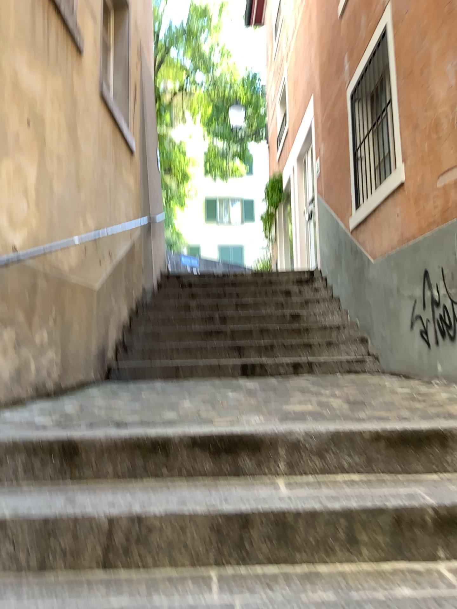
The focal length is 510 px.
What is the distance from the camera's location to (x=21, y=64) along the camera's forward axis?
9.30ft

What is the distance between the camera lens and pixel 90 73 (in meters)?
4.18

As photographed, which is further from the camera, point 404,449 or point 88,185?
point 88,185

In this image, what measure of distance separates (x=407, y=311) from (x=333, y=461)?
217cm

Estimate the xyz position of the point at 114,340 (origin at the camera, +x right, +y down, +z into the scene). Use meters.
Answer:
(-1.07, 0.35, 4.74)

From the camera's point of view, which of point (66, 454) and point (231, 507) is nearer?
point (231, 507)

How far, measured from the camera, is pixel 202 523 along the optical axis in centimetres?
138

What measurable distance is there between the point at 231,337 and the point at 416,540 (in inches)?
142

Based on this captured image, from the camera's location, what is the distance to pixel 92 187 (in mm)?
4250

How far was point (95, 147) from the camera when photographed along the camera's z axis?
4.38 meters

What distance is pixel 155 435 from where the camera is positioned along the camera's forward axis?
171 centimetres

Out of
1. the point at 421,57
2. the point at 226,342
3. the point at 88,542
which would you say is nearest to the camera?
the point at 88,542

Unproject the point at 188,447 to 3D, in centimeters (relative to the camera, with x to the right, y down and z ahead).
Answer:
(-14, 49, 171)

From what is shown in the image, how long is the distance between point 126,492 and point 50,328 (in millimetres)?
1740

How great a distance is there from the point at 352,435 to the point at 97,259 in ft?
9.96

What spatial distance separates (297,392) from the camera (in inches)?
108

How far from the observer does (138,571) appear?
4.45ft

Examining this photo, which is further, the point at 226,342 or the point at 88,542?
the point at 226,342

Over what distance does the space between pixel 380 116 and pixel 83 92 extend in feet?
8.30

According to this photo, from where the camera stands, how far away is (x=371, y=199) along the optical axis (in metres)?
4.57

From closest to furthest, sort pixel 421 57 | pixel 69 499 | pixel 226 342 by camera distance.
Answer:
pixel 69 499 → pixel 421 57 → pixel 226 342

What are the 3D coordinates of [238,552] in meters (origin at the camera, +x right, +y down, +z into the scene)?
(0.02, 0.67, 1.37)

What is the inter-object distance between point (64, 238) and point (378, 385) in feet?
7.21
